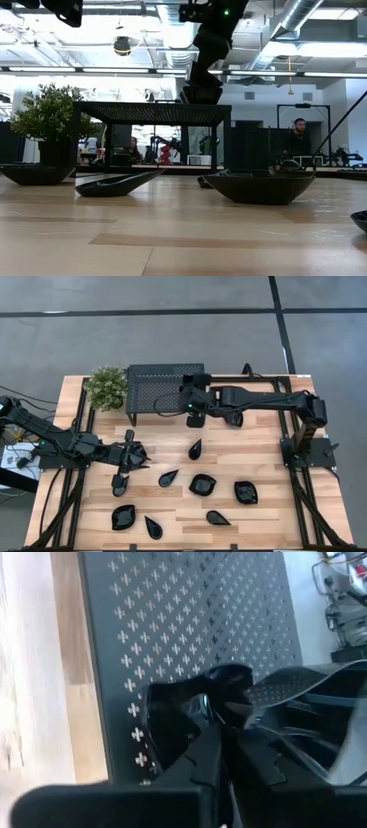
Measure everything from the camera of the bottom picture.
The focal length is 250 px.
* **the point at (x=150, y=656) → the point at (x=114, y=654) length (meters):** 0.025
* **depth to the point at (x=114, y=654) (meters):** 0.159
* **the point at (x=297, y=605) or the point at (x=150, y=656) in front:** point at (x=150, y=656)
* **the point at (x=5, y=805)–the point at (x=297, y=605) distance (meters):** 2.427
